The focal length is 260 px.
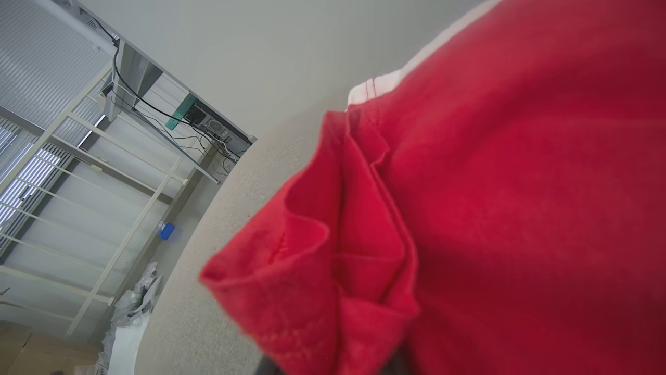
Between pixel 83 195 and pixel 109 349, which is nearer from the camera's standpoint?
pixel 109 349

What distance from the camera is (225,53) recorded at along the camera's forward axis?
0.708m

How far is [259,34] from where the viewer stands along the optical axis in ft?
2.047

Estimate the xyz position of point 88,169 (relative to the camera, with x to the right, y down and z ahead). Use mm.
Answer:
(-1705, -275, 1729)

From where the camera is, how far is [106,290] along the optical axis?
167.3cm

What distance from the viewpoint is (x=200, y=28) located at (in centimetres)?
66.1

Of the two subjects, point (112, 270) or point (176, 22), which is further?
point (112, 270)

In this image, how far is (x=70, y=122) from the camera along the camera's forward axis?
65.14 inches

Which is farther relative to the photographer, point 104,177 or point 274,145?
point 104,177

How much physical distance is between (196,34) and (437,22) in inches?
24.19

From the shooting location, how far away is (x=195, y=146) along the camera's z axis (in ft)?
5.426

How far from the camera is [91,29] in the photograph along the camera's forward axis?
3.010 feet

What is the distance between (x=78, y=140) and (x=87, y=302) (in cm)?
108.9

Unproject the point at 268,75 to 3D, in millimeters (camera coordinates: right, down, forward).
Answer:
(-184, -382, 730)

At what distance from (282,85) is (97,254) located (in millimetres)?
1851

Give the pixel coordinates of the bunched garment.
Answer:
[494, 182]

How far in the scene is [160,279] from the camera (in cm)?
144.7

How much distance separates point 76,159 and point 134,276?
2.931 ft
